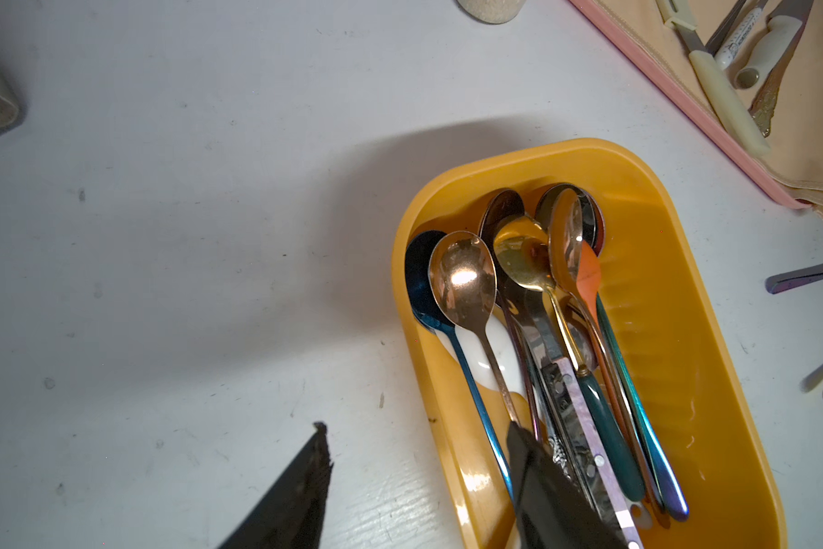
**Question:** Tell me if the green handle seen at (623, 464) is further right than the fingers. (Y/N)
**Answer:** Y

**Question:** What is the up/down distance the TCP must travel in the tool frame to align with the green handle in mm?
**Answer:** Shift 95 mm down to line up.

**Question:** Project the fingertip-to-green handle vector onto the approach axis: how long is it in mm?
**Answer:** Around 54 mm to go.

